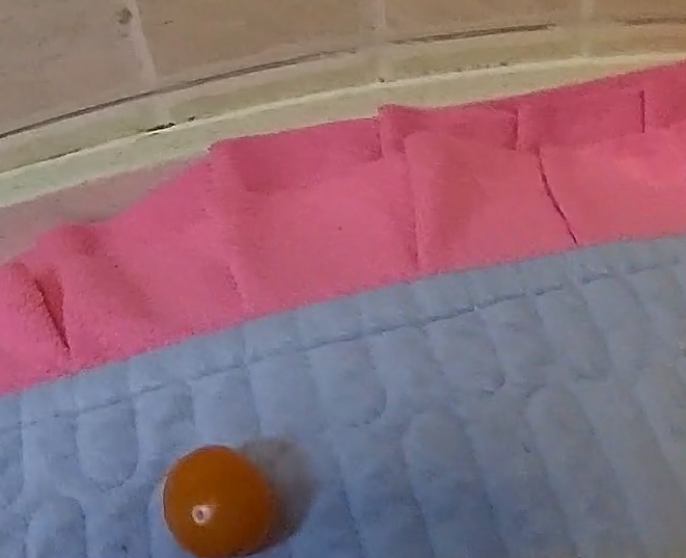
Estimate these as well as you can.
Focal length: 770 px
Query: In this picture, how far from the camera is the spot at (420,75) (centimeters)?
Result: 25.7 cm.
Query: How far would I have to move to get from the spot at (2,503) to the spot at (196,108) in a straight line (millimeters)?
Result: 137 mm.
